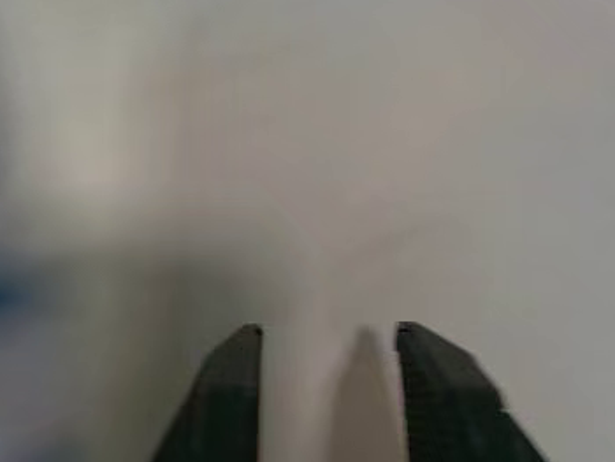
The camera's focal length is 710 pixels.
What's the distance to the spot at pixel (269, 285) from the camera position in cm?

Approximately 12 cm.

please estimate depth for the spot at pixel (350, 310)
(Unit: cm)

Around 11 cm.

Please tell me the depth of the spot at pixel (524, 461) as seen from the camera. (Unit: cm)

It's roughly 8 cm from the lens.

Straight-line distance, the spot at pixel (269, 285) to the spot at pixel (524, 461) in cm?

Straight line: 5 cm.

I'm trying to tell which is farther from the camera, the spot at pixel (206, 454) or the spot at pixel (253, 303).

The spot at pixel (253, 303) is further away.

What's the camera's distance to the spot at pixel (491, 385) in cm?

Around 9 cm.

